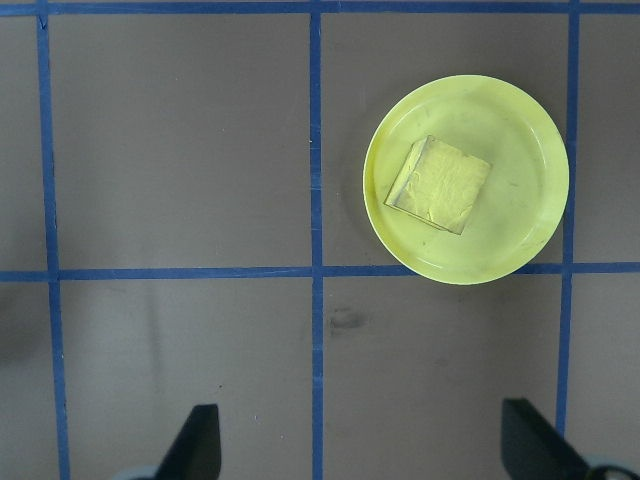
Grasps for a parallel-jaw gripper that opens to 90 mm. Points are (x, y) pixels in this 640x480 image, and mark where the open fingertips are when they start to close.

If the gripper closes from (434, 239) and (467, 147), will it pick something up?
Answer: Yes

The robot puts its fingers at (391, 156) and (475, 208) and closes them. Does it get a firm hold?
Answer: Yes

